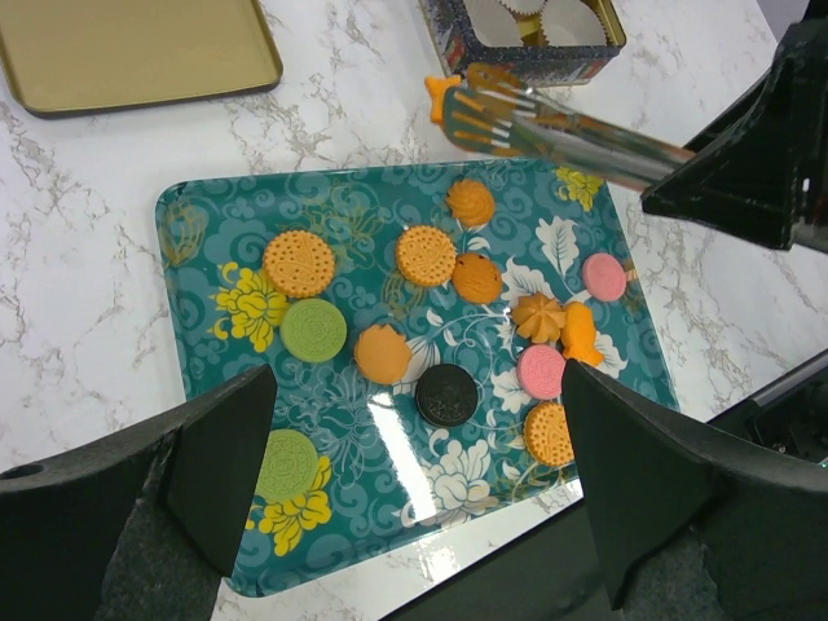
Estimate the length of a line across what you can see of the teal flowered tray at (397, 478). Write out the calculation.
Physical size: about 26.7 cm
Opposite edges: (377, 168), (460, 523)
Apparent size = sqrt((460 - 377)^2 + (523 - 168)^2) = 365 px
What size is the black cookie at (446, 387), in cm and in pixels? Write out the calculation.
Physical size: about 4.4 cm
Opposite edges: (446, 364), (446, 426)
Apparent size = 426 - 364 = 62 px
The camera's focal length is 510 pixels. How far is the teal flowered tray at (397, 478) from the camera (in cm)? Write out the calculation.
Depth = focal length * physical size / apparent size = 510 * 26.7 / 365 = 37.3 cm
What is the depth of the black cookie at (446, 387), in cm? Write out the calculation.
Depth = focal length * physical size / apparent size = 510 * 4.4 / 62 = 36.2 cm
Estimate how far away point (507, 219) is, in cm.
43.3
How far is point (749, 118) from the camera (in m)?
0.21
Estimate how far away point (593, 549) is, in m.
0.39
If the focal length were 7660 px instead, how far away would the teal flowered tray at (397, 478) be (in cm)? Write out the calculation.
Depth = focal length * physical size / apparent size = 7660 * 26.7 / 365 = 560.3 cm
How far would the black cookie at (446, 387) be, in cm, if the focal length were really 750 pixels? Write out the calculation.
Depth = focal length * physical size / apparent size = 750 * 4.4 / 62 = 53.2 cm
